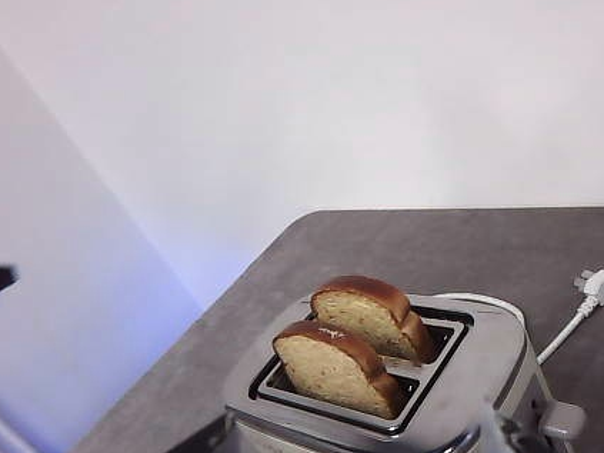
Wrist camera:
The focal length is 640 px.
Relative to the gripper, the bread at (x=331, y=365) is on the left.
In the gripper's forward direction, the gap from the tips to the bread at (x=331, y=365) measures thirty centimetres.
